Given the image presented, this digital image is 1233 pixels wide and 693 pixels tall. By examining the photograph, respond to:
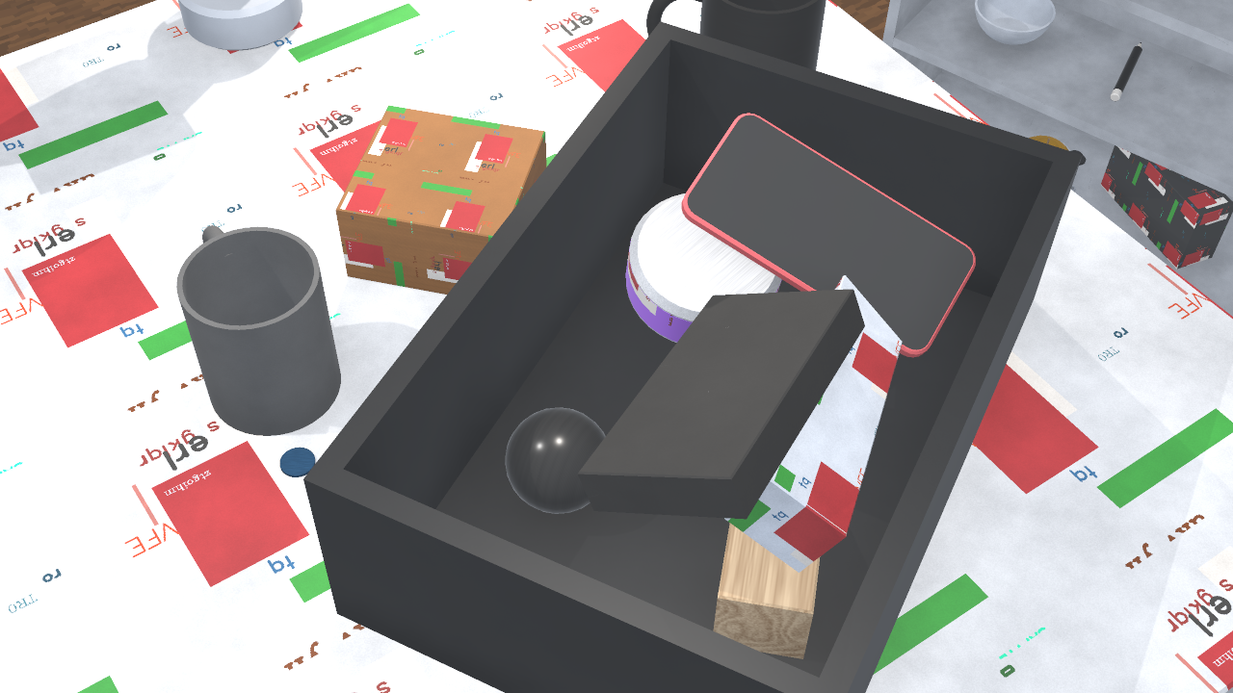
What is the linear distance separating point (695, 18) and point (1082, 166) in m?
1.109

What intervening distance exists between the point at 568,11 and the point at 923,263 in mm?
413

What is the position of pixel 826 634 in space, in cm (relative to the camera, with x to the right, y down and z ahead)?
(10.7, 14.8, 76.5)

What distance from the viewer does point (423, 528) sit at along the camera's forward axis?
664 mm

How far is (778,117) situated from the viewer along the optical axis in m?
0.896

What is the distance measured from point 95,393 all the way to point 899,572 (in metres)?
0.480

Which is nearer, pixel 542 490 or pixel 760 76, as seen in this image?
pixel 542 490

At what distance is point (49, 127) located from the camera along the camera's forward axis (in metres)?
1.012

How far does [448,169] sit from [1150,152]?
3.838ft

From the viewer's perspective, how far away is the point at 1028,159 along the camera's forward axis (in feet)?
2.732

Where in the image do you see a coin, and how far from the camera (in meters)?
[297, 462], 0.831 meters

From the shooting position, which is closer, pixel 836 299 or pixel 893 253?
pixel 836 299

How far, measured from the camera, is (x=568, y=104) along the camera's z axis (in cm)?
103.5

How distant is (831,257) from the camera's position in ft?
2.617

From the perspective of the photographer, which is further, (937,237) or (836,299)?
(937,237)

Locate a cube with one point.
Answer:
[764, 599]

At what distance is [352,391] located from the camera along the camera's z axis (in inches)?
34.15

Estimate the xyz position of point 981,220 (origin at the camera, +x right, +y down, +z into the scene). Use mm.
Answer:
(215, -74, 879)

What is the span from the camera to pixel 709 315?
76.8 centimetres
